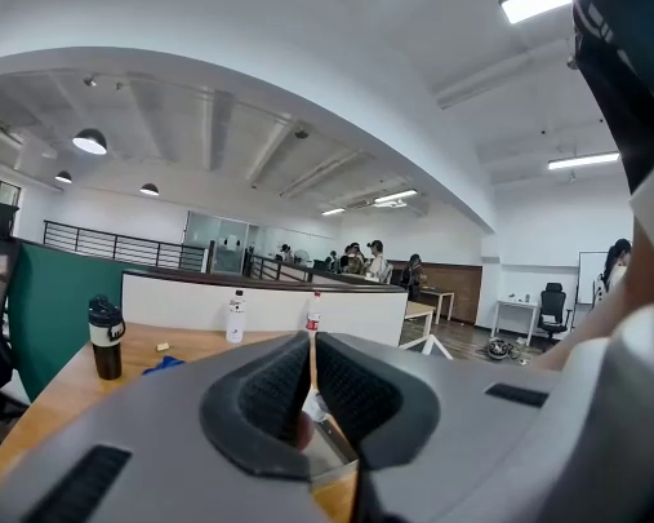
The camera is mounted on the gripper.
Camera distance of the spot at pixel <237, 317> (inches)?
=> 28.2 inches
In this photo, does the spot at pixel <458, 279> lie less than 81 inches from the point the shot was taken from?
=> no
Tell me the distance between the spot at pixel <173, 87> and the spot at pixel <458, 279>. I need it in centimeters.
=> 644.9 centimeters
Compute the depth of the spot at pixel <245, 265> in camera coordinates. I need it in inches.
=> 210.2 inches
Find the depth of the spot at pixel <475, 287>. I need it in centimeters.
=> 372.8 centimeters
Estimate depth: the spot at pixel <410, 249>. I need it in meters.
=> 4.880 meters
